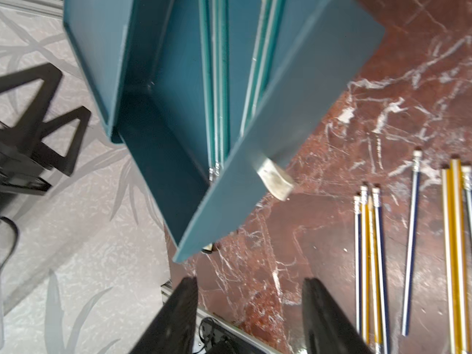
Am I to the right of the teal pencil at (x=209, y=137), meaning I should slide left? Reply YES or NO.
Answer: YES
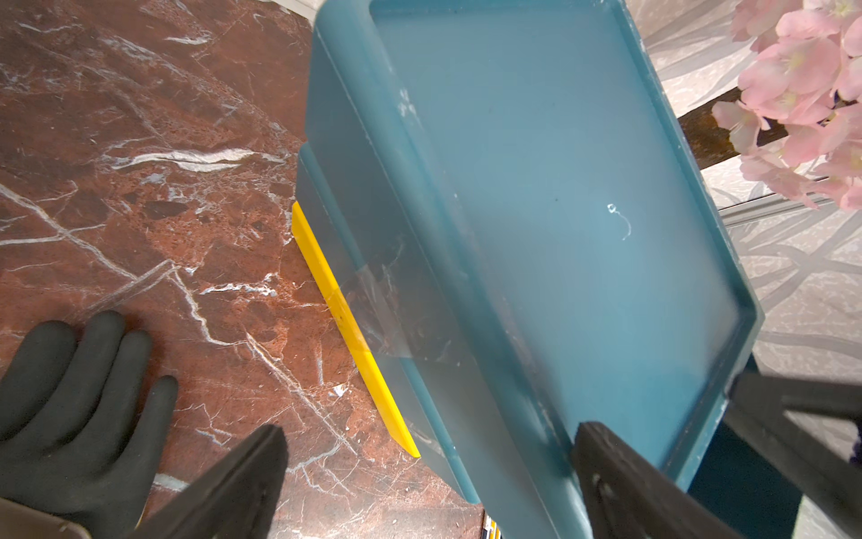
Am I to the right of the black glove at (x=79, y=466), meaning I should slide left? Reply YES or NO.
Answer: YES
